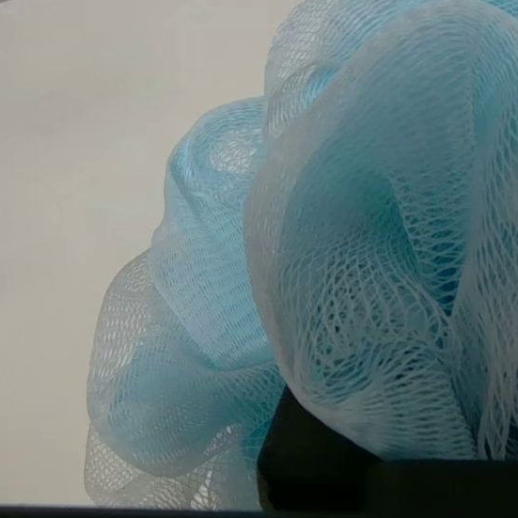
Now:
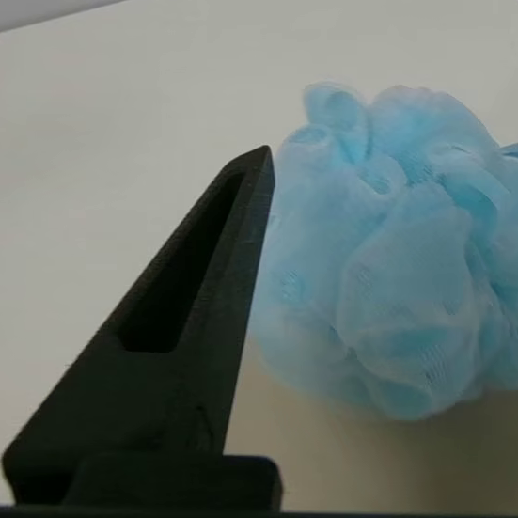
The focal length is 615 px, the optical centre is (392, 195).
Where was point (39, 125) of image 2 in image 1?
[61, 83]
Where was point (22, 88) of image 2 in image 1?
[42, 50]
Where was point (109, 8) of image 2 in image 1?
out of view
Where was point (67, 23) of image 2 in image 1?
out of view
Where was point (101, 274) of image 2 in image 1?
[129, 212]
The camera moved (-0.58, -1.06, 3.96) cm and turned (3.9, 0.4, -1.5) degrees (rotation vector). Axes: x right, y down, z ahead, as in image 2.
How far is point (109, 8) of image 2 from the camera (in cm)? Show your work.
Match in image 1: out of view, so can't triangulate
Depth by eye ≈ 48.2 cm
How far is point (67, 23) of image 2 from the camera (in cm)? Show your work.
Match in image 1: out of view, so can't triangulate
Depth by eye ≈ 46.9 cm
